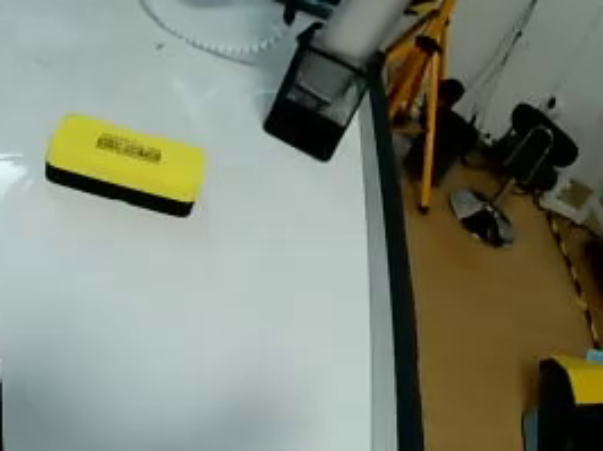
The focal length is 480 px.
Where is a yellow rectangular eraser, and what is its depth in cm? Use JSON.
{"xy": [123, 162], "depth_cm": 31.3}
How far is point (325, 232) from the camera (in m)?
0.37
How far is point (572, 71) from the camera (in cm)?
250.7
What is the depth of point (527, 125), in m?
1.65
